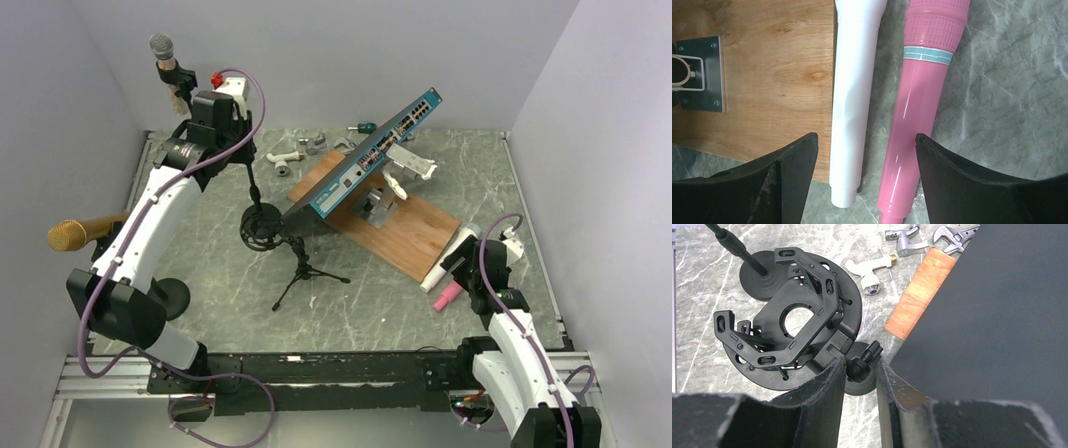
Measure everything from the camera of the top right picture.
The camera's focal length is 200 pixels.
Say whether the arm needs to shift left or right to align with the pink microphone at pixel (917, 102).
Easy: right.
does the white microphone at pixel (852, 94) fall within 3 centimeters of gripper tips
No.
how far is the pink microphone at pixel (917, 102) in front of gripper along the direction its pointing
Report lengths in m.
0.019 meters.
